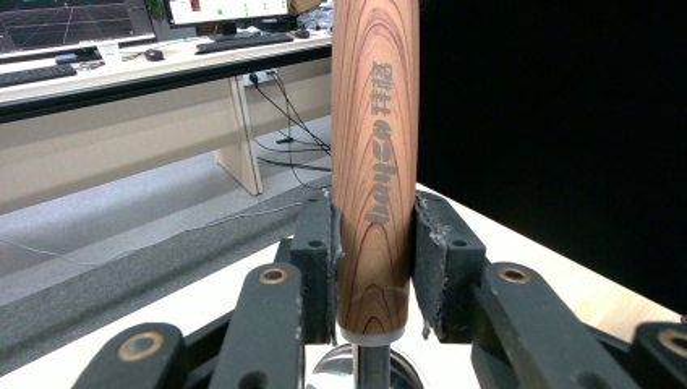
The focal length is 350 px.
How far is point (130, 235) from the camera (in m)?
1.540
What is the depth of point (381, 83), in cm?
9.1
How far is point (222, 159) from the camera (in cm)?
195.6
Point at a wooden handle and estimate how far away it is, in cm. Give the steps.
Pixel: (375, 51)
Opposite edges: (332, 172), (415, 172)
Apparent size = 415 - 332 = 83 px
Real size ≈ 2.3 cm
Distance = focal length * real size / apparent size = 350 * 2.3 / 83 = 9.7 cm
